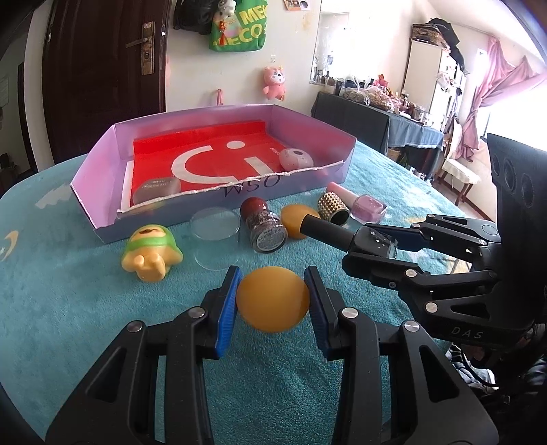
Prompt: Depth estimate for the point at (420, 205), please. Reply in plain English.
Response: Its depth is about 26.2 cm.

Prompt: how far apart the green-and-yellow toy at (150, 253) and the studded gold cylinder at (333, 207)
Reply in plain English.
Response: Somewhere around 16.1 cm.

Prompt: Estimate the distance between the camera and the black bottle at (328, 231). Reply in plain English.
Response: That's 14.9 cm.

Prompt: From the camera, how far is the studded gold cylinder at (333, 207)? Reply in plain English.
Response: Approximately 19.6 cm.

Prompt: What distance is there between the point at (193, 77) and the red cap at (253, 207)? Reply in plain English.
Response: They're about 120.1 cm apart.

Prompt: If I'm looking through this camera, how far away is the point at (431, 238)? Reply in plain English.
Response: 13.1 cm or so.

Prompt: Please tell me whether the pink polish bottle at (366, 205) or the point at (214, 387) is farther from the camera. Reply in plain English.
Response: Probably the pink polish bottle at (366, 205).

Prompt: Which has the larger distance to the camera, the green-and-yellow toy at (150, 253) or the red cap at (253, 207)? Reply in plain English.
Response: It's the red cap.

